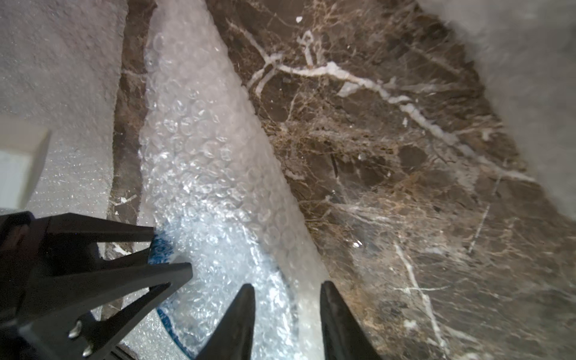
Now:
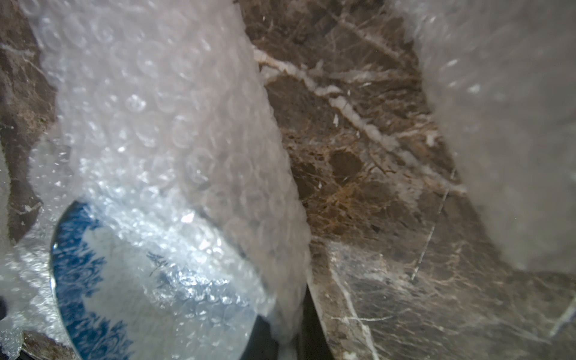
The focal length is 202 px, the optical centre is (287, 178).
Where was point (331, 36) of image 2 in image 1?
[403, 59]
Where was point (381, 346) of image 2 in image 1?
[440, 313]
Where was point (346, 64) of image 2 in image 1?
[415, 79]
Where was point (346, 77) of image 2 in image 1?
[415, 89]
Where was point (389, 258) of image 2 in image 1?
[448, 234]
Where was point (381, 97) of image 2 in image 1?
[444, 103]
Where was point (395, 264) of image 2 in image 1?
[454, 239]
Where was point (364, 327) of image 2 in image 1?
[424, 296]
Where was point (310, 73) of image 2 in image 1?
[385, 86]
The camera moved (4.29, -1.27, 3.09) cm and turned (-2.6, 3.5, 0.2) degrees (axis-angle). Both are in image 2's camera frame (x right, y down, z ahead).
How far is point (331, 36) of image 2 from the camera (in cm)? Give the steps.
In image 1: (403, 59)
Lens distortion: small, but non-square pixels can throw off triangulation
Depth: about 9.3 cm
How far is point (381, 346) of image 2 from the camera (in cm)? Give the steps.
In image 1: (440, 313)
Lens distortion: small, but non-square pixels can throw off triangulation
Depth: about 12.3 cm
